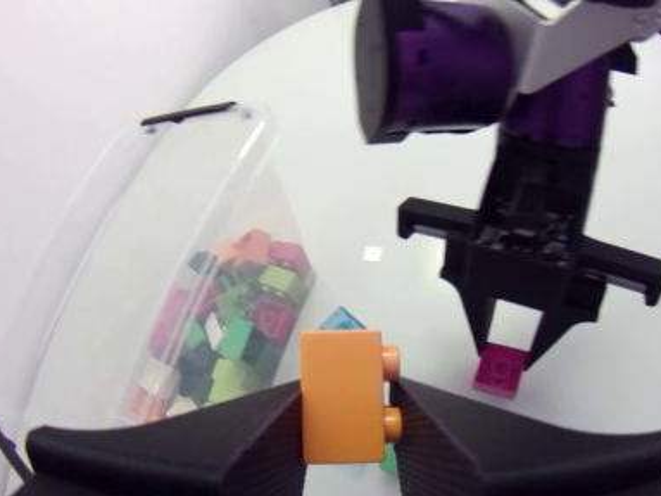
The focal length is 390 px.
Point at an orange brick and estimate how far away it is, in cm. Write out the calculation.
Position in the image: (342, 398)
Edges: (347, 329), (353, 462)
Apparent size = √((353 - 347)² + (462 - 329)²) = 133 px
Real size ≈ 3.3 cm
Depth = focal length × real size / apparent size = 390 × 3.3 / 133 = 9.7 cm
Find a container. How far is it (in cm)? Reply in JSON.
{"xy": [118, 244], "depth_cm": 31.4}
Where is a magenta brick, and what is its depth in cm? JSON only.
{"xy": [501, 367], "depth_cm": 24.7}
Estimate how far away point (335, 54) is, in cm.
59.5
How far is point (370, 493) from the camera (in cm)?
26.7
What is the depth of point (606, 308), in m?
0.282
